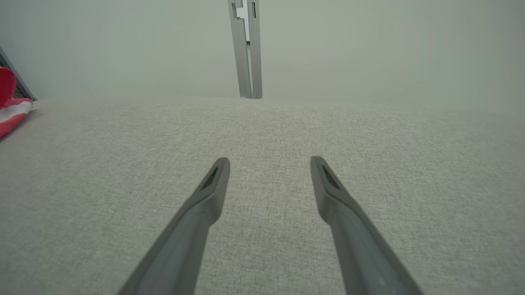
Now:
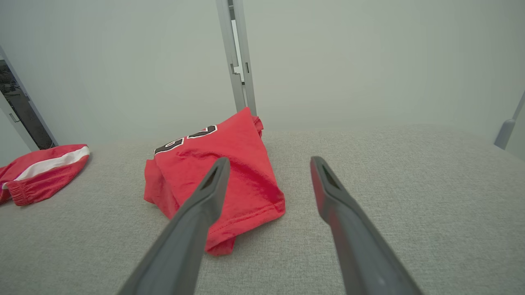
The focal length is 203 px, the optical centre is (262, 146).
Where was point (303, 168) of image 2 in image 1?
hidden
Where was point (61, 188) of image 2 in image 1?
out of view
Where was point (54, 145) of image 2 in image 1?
[30, 96]
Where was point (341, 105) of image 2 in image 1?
[372, 74]
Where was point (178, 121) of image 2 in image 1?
[165, 77]
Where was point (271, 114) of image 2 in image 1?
[280, 78]
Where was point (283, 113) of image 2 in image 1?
[295, 78]
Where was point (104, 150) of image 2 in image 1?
[52, 107]
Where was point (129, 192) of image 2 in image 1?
[43, 181]
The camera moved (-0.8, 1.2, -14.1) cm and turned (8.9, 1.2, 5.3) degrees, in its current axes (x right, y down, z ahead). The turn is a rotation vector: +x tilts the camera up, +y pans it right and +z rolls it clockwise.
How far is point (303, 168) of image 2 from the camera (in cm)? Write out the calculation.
Match in image 1: hidden, so can't triangulate
Estimated depth ≈ 32.9 cm
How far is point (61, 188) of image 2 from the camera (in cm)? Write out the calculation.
Match in image 1: out of view, so can't triangulate
Estimated depth ≈ 36.4 cm
